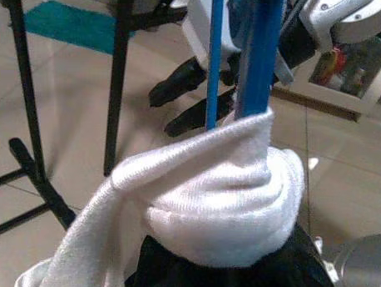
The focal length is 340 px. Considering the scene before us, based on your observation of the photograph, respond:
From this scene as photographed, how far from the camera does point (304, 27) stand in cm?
26.6

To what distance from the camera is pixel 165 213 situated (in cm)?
6.1

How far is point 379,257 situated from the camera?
0.32 m

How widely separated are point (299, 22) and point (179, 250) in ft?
0.82

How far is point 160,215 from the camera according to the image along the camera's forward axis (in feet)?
0.20

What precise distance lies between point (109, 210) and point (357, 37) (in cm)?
27.3

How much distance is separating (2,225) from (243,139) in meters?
0.91

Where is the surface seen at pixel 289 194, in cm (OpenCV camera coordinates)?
(1.8, 0.9, 6.1)

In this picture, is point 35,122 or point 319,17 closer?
point 319,17

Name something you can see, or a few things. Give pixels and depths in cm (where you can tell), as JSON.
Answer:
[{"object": "blue bars", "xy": [258, 42]}, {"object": "cloth", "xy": [194, 200], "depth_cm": 5.8}]

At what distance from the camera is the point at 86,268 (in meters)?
0.08

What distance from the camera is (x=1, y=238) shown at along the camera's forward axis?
2.597 ft

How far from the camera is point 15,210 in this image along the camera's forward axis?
0.85 m

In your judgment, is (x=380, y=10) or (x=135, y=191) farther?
(x=380, y=10)

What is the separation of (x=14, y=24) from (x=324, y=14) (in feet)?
1.89

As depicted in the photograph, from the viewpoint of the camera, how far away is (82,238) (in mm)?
70

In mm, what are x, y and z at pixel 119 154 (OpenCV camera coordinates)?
(-218, 35, 1026)

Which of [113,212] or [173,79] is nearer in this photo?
[113,212]
